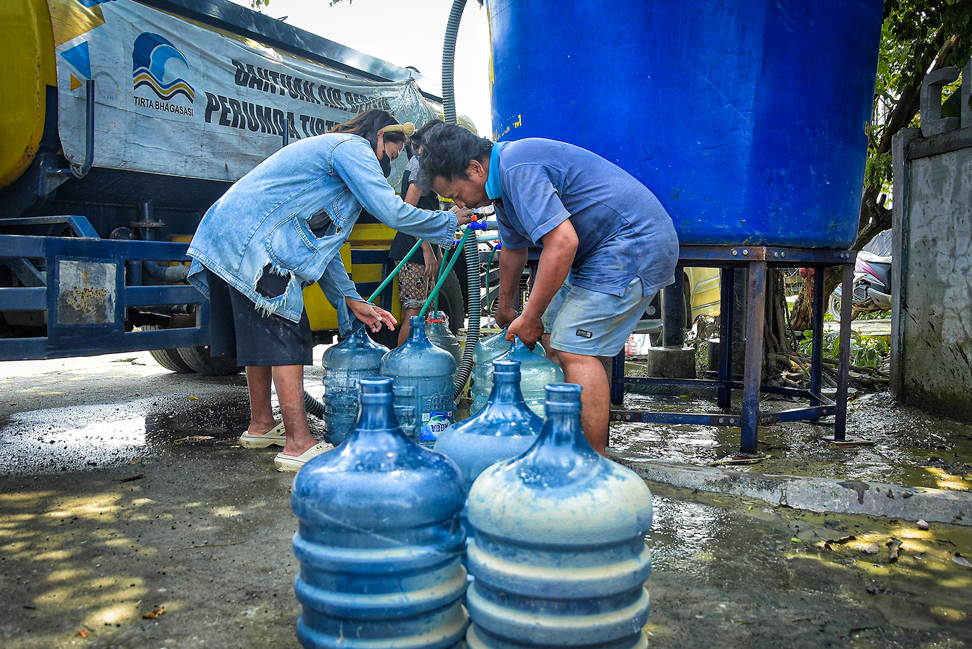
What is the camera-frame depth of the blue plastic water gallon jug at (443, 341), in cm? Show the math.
Opposite edges: (432, 310), (457, 367)
Actual size parallel to the image plane ≈ 41.4 cm
Apparent size = √((457 - 432)² + (367 - 310)²) = 62 px
Focal length ≈ 710 px
Depth = focal length × actual size / apparent size = 710 × 41.4 / 62 = 474.1 cm
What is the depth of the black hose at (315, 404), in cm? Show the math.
Opposite edges: (303, 395), (325, 412)
Actual size parallel to the image plane ≈ 15.4 cm
Apparent size = √((325 - 303)² + (412 - 395)²) = 28 px
Depth = focal length × actual size / apparent size = 710 × 15.4 / 28 = 390.5 cm
